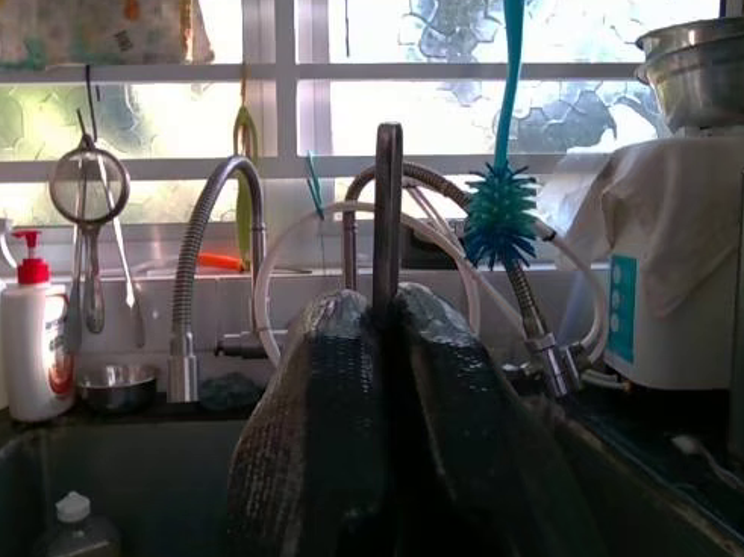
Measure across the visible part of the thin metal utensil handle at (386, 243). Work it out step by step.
Physical size ≈ 3.0 cm
Endpoints: (385, 311), (389, 123)
Apparent size = √((389 − 385)² + (311 − 123)²) = 188 px
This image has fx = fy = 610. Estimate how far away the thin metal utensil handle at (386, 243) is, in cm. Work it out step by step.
Distance from the camera = focal length × physical size ÷ apparent size = 610 × 3.0 ÷ 188 = 9.7 cm
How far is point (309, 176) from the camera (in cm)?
65.4
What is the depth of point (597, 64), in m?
0.677
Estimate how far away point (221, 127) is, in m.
0.660
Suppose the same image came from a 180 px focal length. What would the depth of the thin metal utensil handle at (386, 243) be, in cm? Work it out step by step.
Distance from the camera = focal length × physical size ÷ apparent size = 180 × 3.0 ÷ 188 = 2.9 cm
